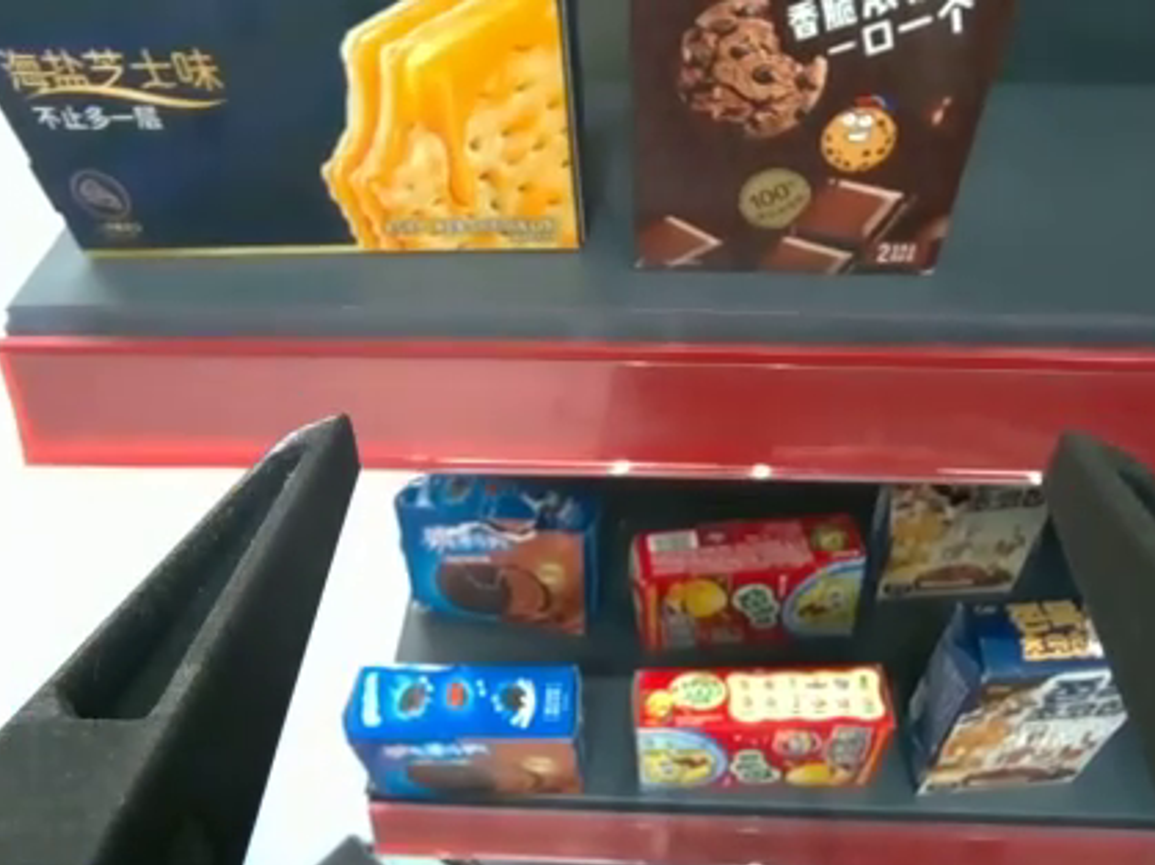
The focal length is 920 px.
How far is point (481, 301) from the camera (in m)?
0.251
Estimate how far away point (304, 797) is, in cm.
107.0
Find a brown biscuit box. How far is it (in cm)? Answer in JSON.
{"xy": [809, 97], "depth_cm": 21.7}
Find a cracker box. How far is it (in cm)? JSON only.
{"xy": [734, 725], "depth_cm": 52.8}
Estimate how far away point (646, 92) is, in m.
0.220
